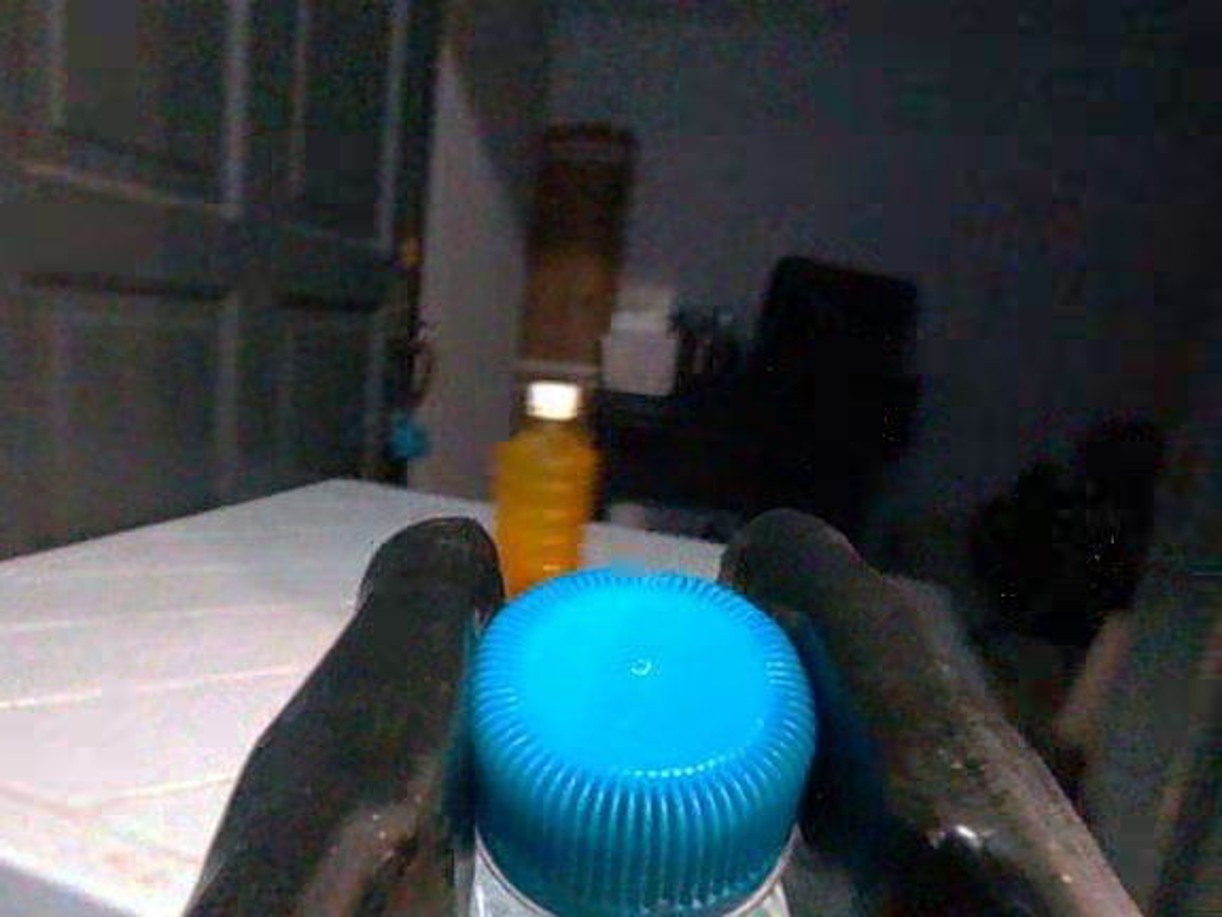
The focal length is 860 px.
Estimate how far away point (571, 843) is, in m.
0.07
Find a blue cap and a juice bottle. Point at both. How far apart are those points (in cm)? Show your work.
Blue cap: at (643, 722), depth ~ 6.8 cm
Juice bottle: at (550, 461), depth ~ 53.8 cm
Gap in the image plane ~ 4.1 cm
Depth gap = 53.8 - 6.8 = 47.0 cm
Straight-line distance = sqrt(gap in the image plane**2 + depth gap**2) = sqrt(4.1**2 + 47.0**2) = 47.2 cm
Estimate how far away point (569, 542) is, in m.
0.55
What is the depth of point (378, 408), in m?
1.27
